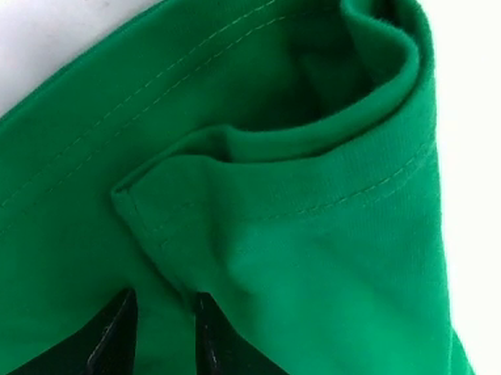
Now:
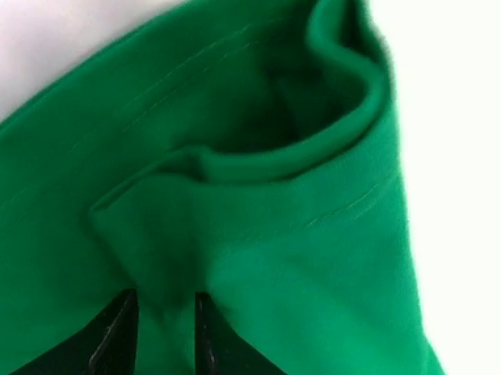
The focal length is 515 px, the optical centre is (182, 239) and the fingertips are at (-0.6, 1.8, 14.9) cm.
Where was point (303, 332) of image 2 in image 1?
[330, 317]
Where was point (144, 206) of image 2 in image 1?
[166, 187]
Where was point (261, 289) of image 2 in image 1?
[286, 273]
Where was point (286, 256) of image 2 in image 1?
[312, 237]
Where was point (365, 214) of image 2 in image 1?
[396, 192]
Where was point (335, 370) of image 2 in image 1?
[355, 359]
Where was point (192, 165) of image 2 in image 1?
[215, 145]
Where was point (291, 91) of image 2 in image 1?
[317, 69]
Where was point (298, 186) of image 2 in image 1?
[328, 163]
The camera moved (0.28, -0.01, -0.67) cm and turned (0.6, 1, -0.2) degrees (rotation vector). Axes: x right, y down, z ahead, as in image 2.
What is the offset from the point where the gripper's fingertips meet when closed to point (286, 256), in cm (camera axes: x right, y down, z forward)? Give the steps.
Same point in image 1: (312, 237)
Lens distortion: small
Without the rotation = (312, 237) rotated by (-0.6, -1, 0.2) degrees = (302, 243)
Parallax in x = 302 - 286 = 16 px
Pixels from centre = 302 - 182 = 120 px
Depth = (focal length * move right - pixels from centre * move ahead) / parallax = (515 * 0.28 - 120 * (-0.67)) / 16 = (144.2 - (-80.4)) / 16 = 224.6 / 16 = 14.0 cm
Right of the camera = (x - centre x) * depth / focal length = (286 - 182) * 14.0 / 515 = 2.8 cm
Down from the camera = (y - centre y) * depth / focal length = (256 - 239) * 14.0 / 515 = 0.5 cm
Offset = (right, down, depth) - fingertips = (2.8, 0.5, 14.0) - (-0.6, 1.8, 14.9) = (3.4, -1.3, -0.9) cm
Is that point where the fingertips would close? maybe
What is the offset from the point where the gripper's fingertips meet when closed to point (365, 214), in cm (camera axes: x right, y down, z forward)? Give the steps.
Same point in image 1: (396, 192)
Lens distortion: small
Without the rotation = (396, 192) rotated by (-0.6, -1, 0.2) degrees = (386, 198)
Parallax in x = 386 - 365 = 21 px
Pixels from centre = 386 - 182 = 204 px
Depth = (focal length * move right - pixels from centre * move ahead) / parallax = (515 * 0.28 - 204 * (-0.67)) / 21 = (144.2 - (-136.68)) / 21 = 280.88 / 21 = 13.4 cm
Right of the camera = (x - centre x) * depth / focal length = (365 - 182) * 13.4 / 515 = 4.8 cm
Down from the camera = (y - centre y) * depth / focal length = (214 - 239) * 13.4 / 515 = -0.7 cm
Offset = (right, down, depth) - fingertips = (4.8, -0.7, 13.4) - (-0.6, 1.8, 14.9) = (5.4, -2.5, -1.5) cm
Is that point where the fingertips would close? no
